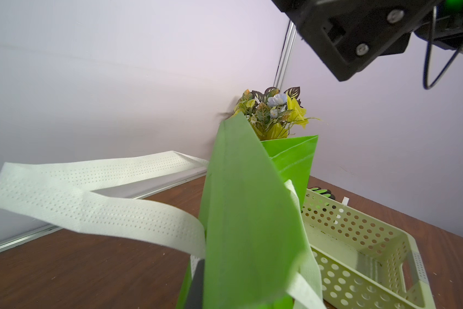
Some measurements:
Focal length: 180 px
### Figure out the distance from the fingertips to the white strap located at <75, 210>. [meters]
0.074 m.

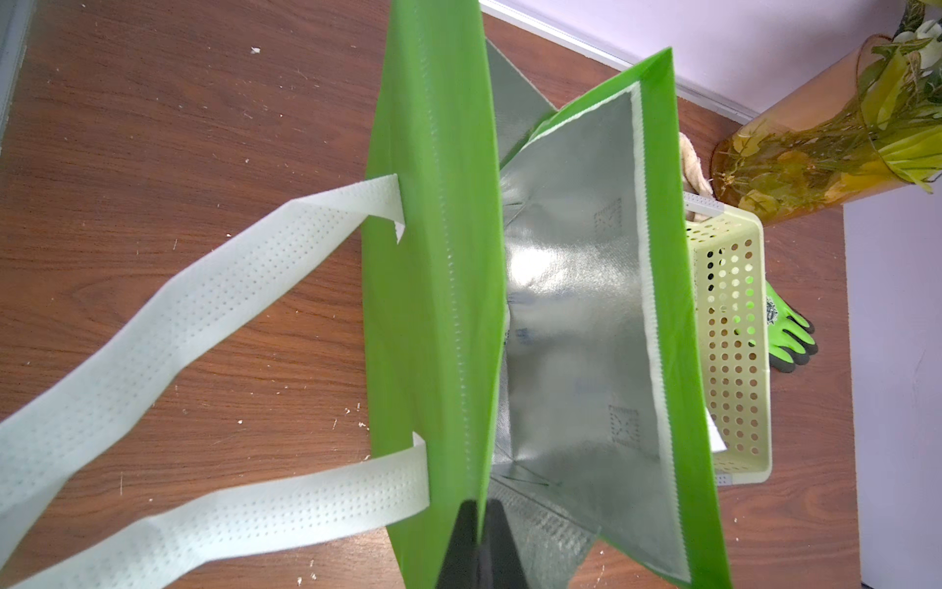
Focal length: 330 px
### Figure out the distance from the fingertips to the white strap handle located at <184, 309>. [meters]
0.100 m.

